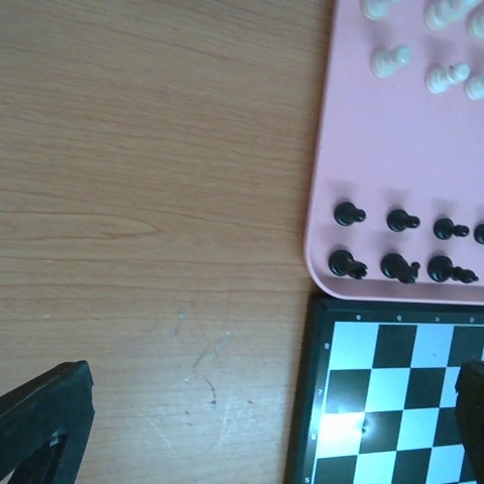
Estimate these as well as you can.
How deep is the pink tray at (x=473, y=161) relative to the fingertips, in the gripper's pointing direction?
=> 8.4 inches
How deep is the board at (x=377, y=397) relative to the fingertips, in the gripper's pointing direction?
=> 5.2 inches
How deep is the black chessman at (x=442, y=269) relative to the fingertips, in the gripper's pointing direction?
=> 6.9 inches
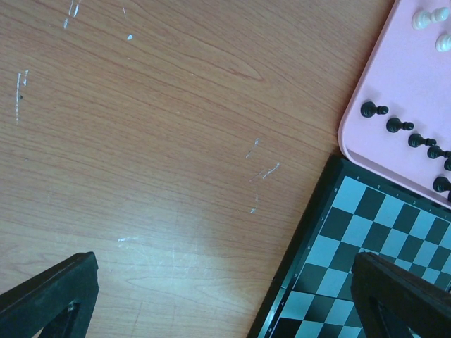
How deep is the black chessman at (x=368, y=108) relative to the fingertips, in the gripper's pointing direction?
=> 7.7 inches
How deep is the board at (x=357, y=211) relative to the fingertips, in the gripper's pointing direction?
=> 6.6 inches
How deep is the pink tray at (x=406, y=77) relative to the fingertips, in the gripper's pointing direction?
=> 8.8 inches
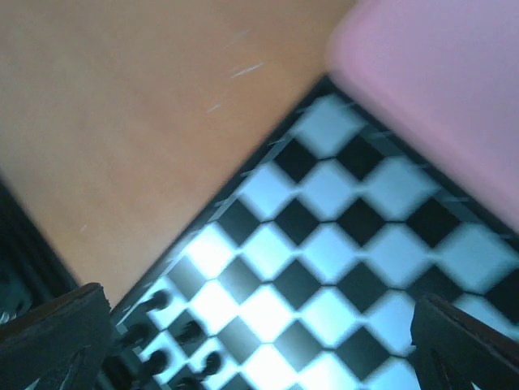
How deep is the black pawn at (x=159, y=301) relative to the fingertips, in the gripper's pointing direction?
=> 5.0 inches
How deep is the pink tray at (x=431, y=67) relative to the fingertips, in the gripper's pointing direction?
=> 6.6 inches
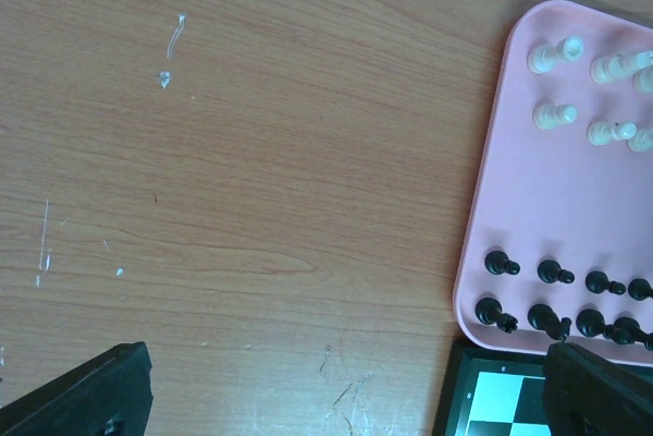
How deep is the black chessman at (x=490, y=312) relative to the fingertips, in the gripper's pointing direction?
=> 5.9 inches
How deep is the pink tray at (x=611, y=208) relative to the fingertips, in the gripper's pointing direction?
=> 7.7 inches
